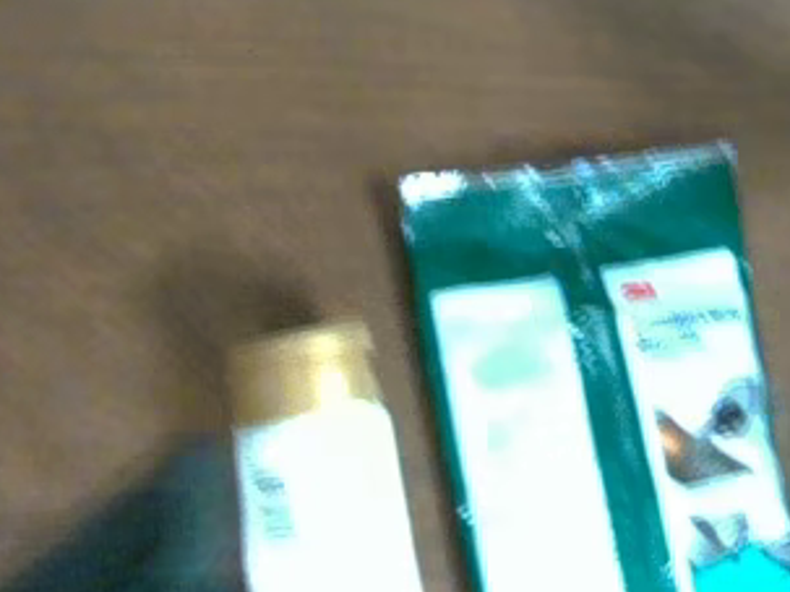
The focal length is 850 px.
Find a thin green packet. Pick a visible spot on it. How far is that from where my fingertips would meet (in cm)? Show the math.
Where the fingertips would meet: pixel (481, 476), depth ≈ 9.5 cm
Thin green packet: pixel (600, 395), depth ≈ 32.2 cm
Forward = object depth - fingertip depth = 32.2 - 9.5 = 22.7 cm
Right of the fingertips ≈ 4.3 cm
Down from the fingertips ≈ 4.9 cm
Distance = √(forward² + right² + down²) = √(22.7² + 4.3² + 4.9²) = 23.6 cm
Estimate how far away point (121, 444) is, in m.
0.29
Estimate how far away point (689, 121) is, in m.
0.38
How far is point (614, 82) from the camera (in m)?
0.38
